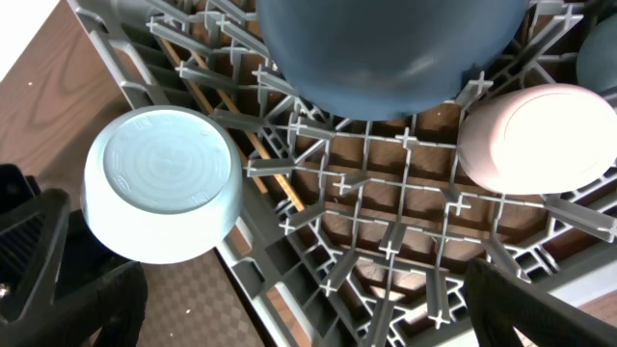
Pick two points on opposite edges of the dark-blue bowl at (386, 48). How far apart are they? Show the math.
Actual size ≈ 14.9 cm
Opposite edges: (274, 60), (493, 60)
Size in the image = 493 - 274 = 219 px
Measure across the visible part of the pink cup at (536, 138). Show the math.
Actual size ≈ 5.7 cm
Opposite edges: (536, 86), (536, 194)
Size in the image = 194 - 86 = 108 px
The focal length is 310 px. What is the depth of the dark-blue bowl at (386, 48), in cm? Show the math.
Depth = focal length × actual size / size in the image = 310 × 14.9 / 219 = 21.1 cm
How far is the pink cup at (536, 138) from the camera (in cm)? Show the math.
Depth = focal length × actual size / size in the image = 310 × 5.7 / 108 = 16.4 cm
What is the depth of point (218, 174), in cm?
20.6
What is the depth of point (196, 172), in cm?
20.4
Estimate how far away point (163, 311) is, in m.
0.402
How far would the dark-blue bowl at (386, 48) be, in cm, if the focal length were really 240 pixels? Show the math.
Depth = focal length × actual size / size in the image = 240 × 14.9 / 219 = 16.3 cm
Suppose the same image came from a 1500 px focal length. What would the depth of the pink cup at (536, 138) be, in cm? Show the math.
Depth = focal length × actual size / size in the image = 1500 × 5.7 / 108 = 79.2 cm
